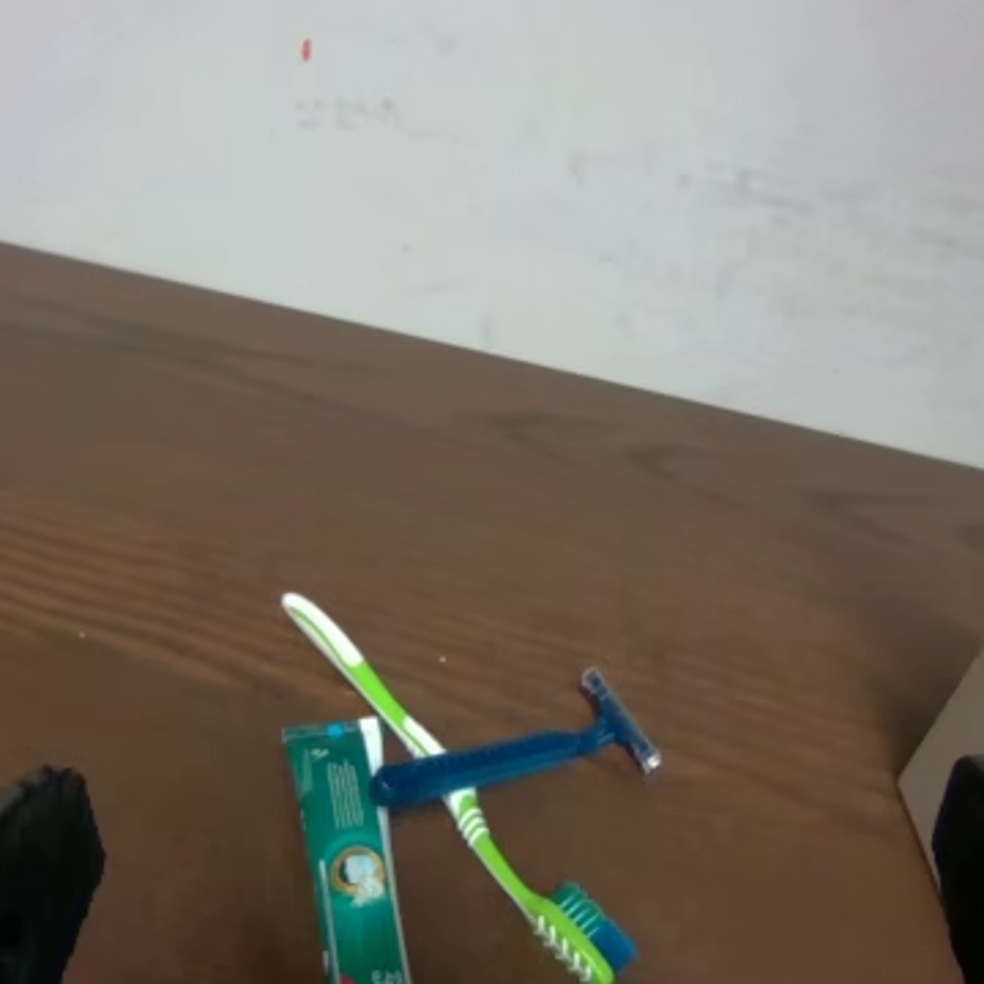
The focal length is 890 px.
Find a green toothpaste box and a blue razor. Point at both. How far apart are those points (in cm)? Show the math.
Green toothpaste box: at (334, 750), depth ≈ 29.3 cm
Blue razor: at (419, 780), depth ≈ 28.5 cm
Offset across the image ≈ 3.0 cm
Depth offset = 29.3 − 28.5 = 0.8 cm
Total distance = √(offset across the image² + depth offset²) = √(3.0² + 0.8²) = 3.1 cm
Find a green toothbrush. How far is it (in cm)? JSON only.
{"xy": [572, 925], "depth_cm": 25.8}
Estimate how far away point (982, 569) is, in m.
0.50
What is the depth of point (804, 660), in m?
0.40
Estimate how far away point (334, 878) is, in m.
0.25
